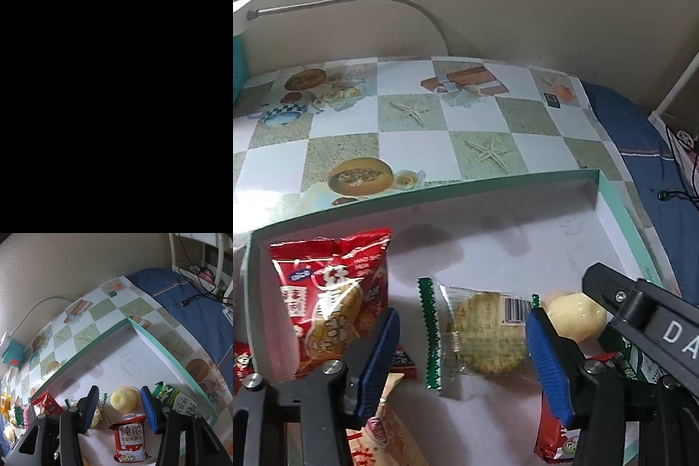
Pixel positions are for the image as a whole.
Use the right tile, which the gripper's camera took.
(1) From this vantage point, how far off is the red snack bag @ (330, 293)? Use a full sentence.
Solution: From the viewpoint of this photo, the red snack bag @ (330, 293) is 125 mm away.
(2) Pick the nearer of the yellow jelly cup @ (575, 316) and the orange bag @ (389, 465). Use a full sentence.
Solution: In this photo, of the yellow jelly cup @ (575, 316) and the orange bag @ (389, 465), the one closer to the camera is the orange bag.
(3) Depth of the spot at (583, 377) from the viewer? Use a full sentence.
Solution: The distance between the lens and the spot at (583, 377) is 71 mm.
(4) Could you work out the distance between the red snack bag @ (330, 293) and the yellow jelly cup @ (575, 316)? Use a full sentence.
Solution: As the crow flies, the red snack bag @ (330, 293) to the yellow jelly cup @ (575, 316) is 143 mm.
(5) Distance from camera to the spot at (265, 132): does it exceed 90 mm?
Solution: yes
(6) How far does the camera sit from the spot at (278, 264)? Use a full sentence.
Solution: Measured from the camera, the spot at (278, 264) is 127 mm away.
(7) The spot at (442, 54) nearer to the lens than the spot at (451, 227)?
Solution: no
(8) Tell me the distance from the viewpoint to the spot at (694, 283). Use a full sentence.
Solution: The depth at the spot at (694, 283) is 252 mm.
